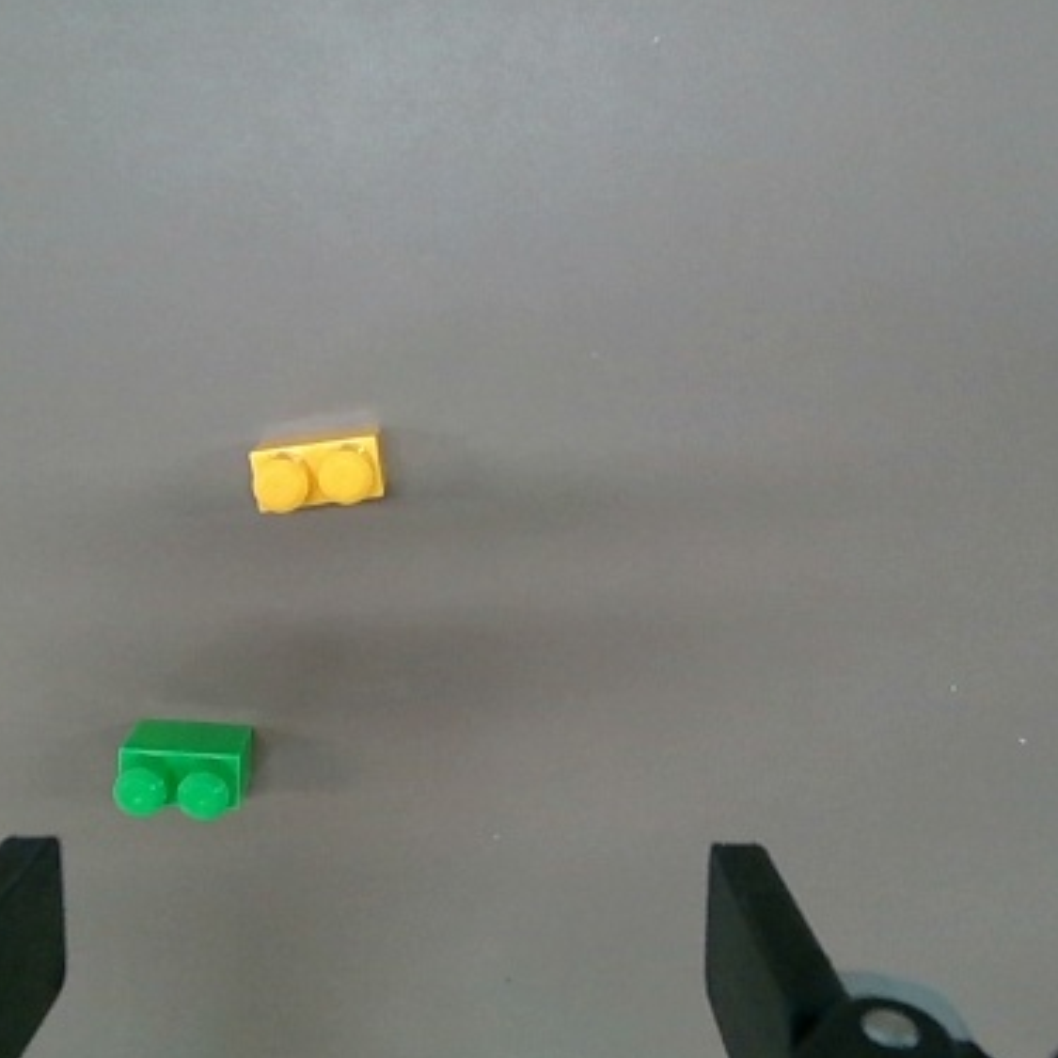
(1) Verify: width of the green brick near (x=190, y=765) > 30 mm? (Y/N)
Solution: Y
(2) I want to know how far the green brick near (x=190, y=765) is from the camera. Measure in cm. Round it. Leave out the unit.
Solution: 56
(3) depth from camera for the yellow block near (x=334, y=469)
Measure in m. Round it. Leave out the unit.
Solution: 0.53
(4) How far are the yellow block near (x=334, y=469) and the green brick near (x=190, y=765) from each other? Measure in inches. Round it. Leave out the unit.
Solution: 7
